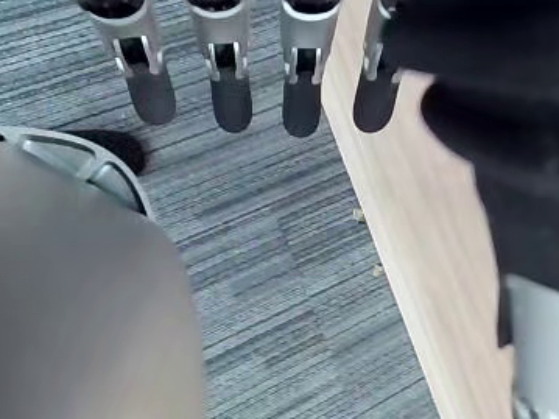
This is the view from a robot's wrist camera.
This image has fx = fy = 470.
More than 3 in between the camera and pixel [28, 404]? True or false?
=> true
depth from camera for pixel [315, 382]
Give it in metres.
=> roughly 0.628 m
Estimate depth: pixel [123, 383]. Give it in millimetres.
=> roughly 141 mm
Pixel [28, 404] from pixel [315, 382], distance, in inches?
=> roughly 22.0 in
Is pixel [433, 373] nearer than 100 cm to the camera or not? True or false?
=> true
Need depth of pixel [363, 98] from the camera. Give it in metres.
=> roughly 0.141 m
